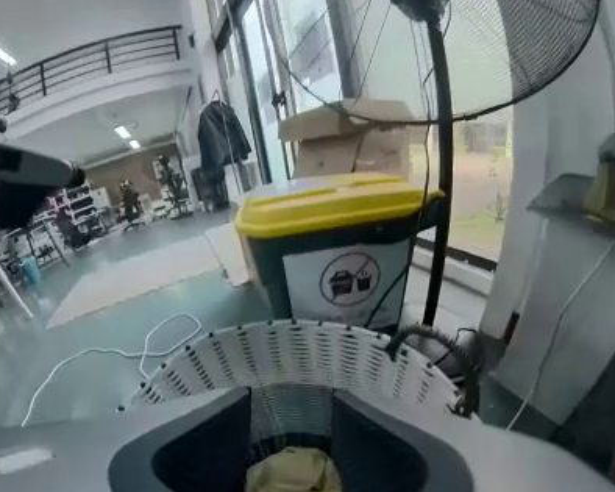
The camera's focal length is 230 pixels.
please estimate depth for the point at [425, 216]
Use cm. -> About 39.1 centimetres.
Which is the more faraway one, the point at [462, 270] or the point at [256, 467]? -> The point at [462, 270].
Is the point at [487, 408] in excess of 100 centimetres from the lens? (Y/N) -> N.
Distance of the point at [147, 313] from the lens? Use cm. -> About 110.0 centimetres.
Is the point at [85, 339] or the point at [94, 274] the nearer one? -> The point at [85, 339].
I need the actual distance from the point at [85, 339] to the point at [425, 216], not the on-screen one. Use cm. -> About 157.0 centimetres.
